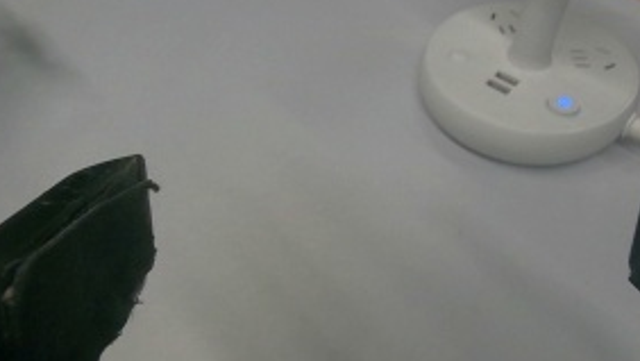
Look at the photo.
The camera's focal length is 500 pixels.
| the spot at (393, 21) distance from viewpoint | 0.344 metres. |
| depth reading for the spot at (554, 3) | 0.229 metres. |
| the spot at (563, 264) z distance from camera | 0.223 metres. |
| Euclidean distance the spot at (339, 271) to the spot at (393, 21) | 0.197 metres. |
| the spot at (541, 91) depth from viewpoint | 0.248 metres. |
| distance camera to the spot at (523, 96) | 0.248 metres. |
